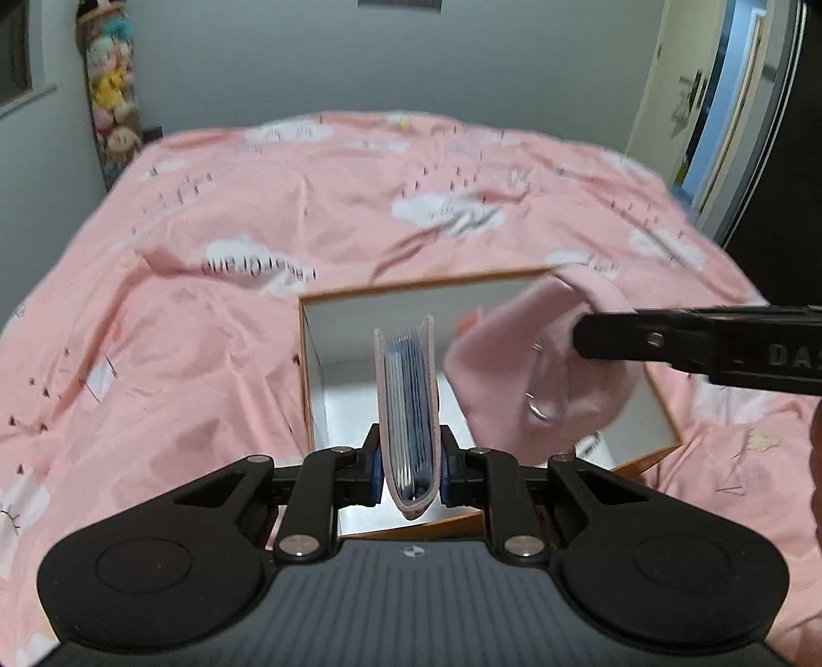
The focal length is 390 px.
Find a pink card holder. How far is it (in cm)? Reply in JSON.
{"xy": [409, 411], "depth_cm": 12.8}
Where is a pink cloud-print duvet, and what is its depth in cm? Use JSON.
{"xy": [216, 318], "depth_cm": 40.9}
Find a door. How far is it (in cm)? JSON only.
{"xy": [675, 94], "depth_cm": 138.0}
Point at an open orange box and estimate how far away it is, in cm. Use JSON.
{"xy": [427, 285], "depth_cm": 35.4}
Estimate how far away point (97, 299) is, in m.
0.39
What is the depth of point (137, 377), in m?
0.30
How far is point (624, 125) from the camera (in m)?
1.97
